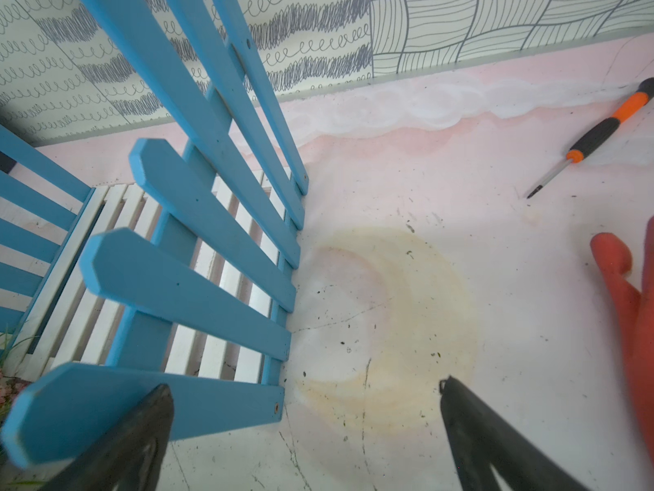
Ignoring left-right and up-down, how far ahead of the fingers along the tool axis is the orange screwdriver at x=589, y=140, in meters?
Close to 0.168 meters.
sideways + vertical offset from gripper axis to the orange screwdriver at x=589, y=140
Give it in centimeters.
Shift 22.6 centimeters right and 5.7 centimeters up.
